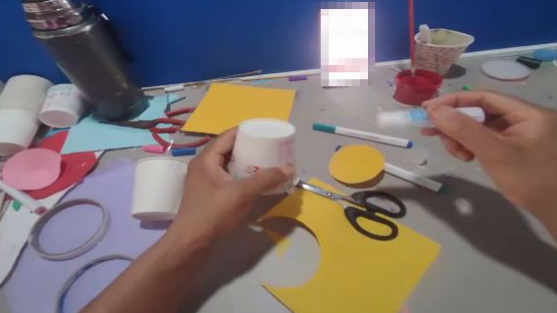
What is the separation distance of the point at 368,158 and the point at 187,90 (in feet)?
1.104

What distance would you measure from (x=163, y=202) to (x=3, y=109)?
338mm

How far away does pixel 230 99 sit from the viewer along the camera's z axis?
503 millimetres

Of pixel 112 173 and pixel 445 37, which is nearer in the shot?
pixel 112 173

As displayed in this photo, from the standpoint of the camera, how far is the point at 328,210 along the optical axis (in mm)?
367

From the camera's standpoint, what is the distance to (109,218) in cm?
37.6

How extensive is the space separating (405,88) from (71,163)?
49.8cm

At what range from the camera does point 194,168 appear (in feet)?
0.918

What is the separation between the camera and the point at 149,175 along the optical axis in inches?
14.16

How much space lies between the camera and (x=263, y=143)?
0.912 feet

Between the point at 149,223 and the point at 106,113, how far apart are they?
0.838 feet

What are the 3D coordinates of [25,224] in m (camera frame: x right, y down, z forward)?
(-0.296, 0.105, 0.374)

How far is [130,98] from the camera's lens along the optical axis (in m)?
0.471

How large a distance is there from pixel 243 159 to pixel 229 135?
0.105ft

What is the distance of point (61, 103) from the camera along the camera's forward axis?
445 millimetres

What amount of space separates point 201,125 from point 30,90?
29.5 centimetres

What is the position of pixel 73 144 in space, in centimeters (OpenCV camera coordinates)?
(-30.4, -2.1, 45.2)

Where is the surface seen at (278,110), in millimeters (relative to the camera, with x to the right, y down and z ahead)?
(0, -94, 484)

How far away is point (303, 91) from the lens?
519mm
